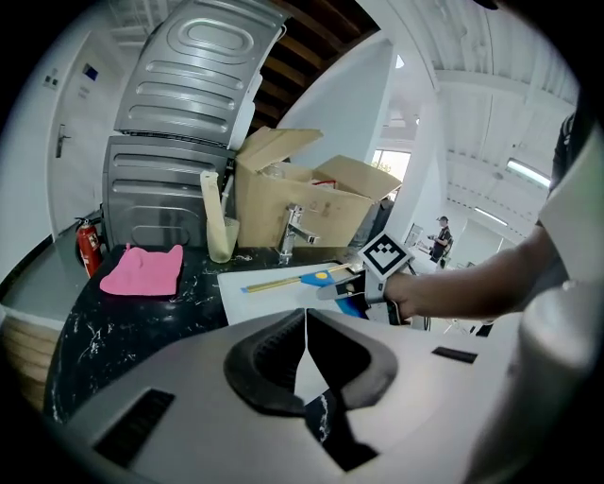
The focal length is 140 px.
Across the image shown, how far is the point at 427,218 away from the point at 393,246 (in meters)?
6.441

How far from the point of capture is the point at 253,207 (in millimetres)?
443

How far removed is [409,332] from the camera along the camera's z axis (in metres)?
0.057

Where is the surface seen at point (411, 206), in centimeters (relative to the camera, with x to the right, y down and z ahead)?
(116.0, -35.0, 126.4)

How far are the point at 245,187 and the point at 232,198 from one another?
0.649ft

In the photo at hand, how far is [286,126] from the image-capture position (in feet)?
5.451

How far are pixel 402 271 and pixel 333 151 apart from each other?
3.773 ft

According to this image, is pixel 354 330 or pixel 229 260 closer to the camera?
pixel 354 330

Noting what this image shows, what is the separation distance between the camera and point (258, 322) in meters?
0.078

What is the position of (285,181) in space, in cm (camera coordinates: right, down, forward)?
(-4.8, -17.2, 39.8)

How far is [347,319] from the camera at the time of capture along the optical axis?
3.27 inches

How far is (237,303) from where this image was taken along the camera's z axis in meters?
0.244

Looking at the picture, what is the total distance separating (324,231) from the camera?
585mm

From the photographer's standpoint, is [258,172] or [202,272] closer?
[202,272]

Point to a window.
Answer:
(387, 164)

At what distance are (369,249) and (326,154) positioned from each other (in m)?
1.168

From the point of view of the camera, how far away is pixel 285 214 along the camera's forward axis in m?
0.448

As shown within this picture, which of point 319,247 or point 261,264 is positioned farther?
point 319,247
